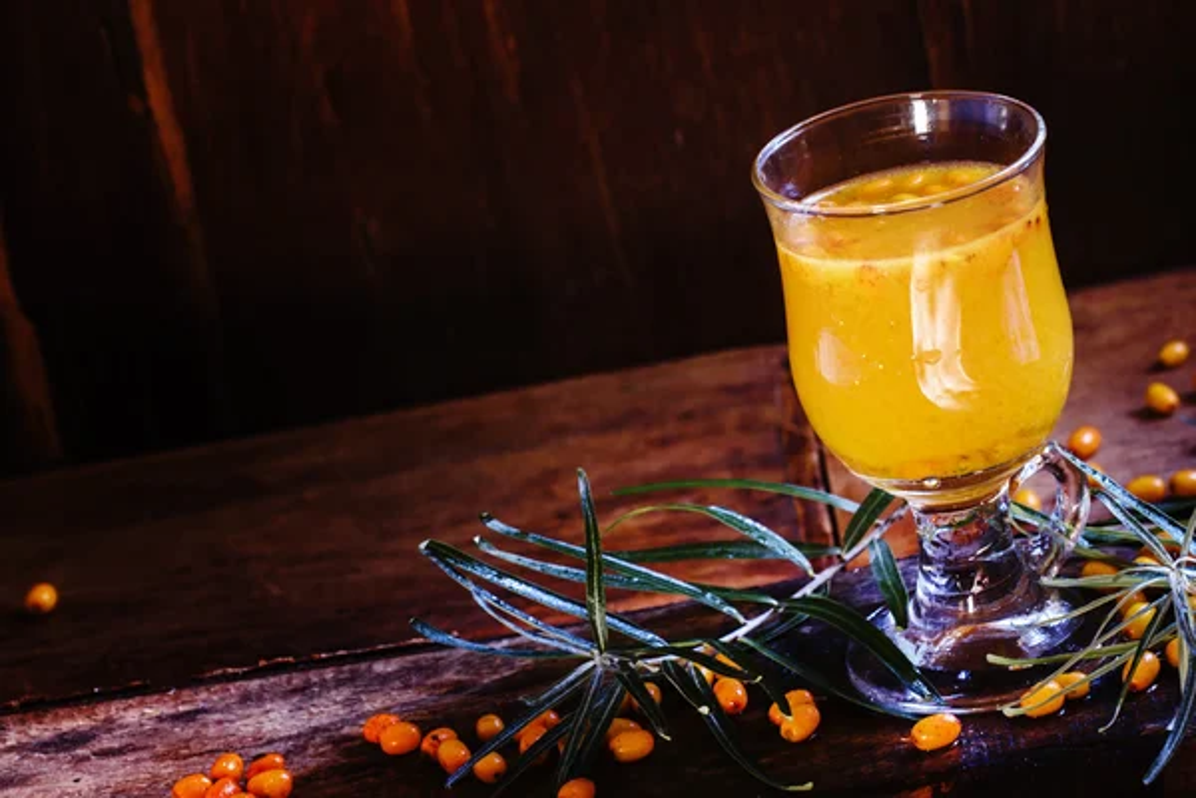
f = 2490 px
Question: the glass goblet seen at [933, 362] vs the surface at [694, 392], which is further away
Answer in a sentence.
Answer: My answer is the surface at [694, 392].

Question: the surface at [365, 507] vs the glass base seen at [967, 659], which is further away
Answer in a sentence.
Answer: My answer is the surface at [365, 507].

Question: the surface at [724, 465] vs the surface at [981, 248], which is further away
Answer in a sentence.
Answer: My answer is the surface at [724, 465].

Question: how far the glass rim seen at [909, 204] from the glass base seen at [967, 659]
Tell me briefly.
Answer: Looks like 11.9 cm.

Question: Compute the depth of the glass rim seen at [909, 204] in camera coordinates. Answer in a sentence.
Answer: It's roughly 56.4 cm from the lens.

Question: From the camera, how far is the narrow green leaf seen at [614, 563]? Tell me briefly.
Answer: 63.0 cm.

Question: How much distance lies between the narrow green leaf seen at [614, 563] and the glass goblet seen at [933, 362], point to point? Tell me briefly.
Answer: roughly 10.1 cm

